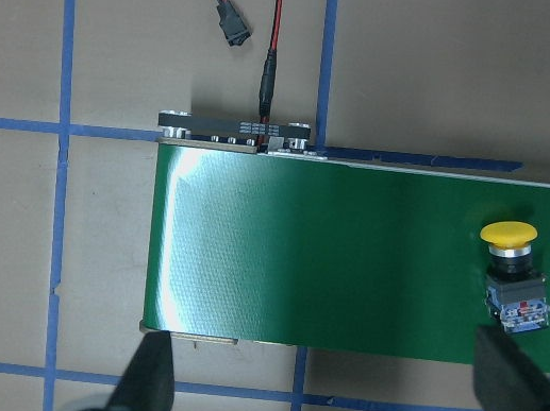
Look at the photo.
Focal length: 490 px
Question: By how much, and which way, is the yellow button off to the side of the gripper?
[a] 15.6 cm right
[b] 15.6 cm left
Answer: a

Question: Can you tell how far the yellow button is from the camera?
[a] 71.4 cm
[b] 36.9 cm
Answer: b

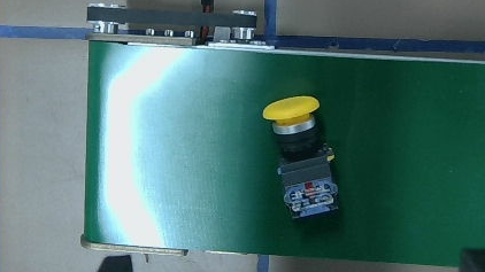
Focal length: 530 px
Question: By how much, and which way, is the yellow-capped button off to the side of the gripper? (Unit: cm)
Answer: 1.6 cm right

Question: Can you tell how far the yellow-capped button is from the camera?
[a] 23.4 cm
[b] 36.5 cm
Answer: b

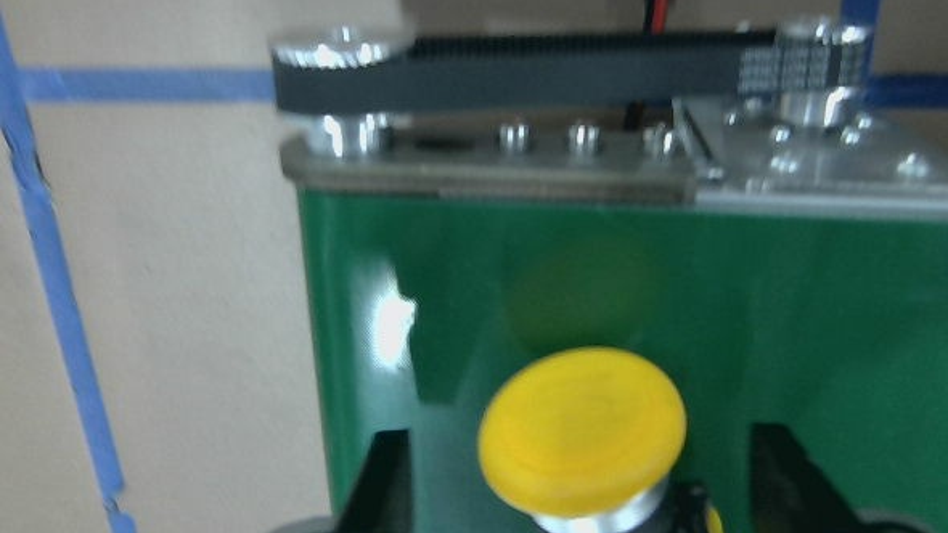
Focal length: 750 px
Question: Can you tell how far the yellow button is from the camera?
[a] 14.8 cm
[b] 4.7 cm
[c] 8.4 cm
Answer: a

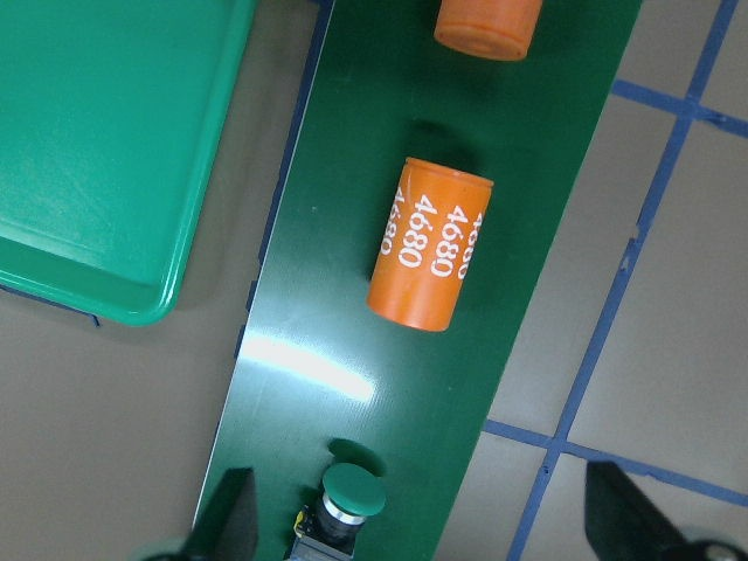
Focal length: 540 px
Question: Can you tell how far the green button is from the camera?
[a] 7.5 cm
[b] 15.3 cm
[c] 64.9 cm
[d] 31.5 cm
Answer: d

